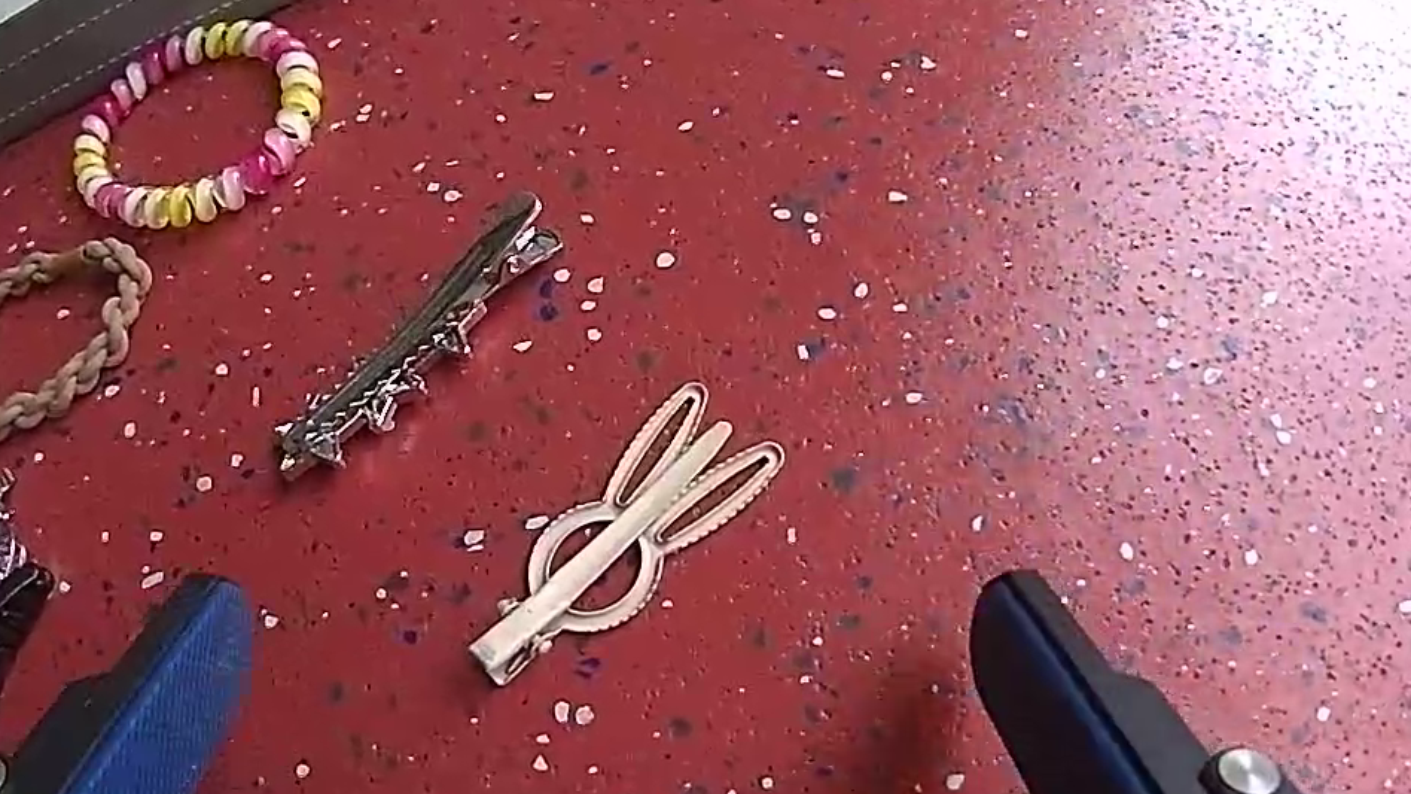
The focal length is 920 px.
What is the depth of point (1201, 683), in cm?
11.1
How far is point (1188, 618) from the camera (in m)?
0.116
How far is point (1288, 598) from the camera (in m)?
0.113
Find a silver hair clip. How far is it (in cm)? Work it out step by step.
Location: (512, 243)
Endpoints: (285, 476), (538, 225)
Span in pixels = √((538 − 285)² + (476 − 225)²) = 356 px
Real span ≈ 6.3 cm
Distance from the camera = focal length × real span ÷ span in pixels = 920 × 6.3 ÷ 356 = 16.3 cm
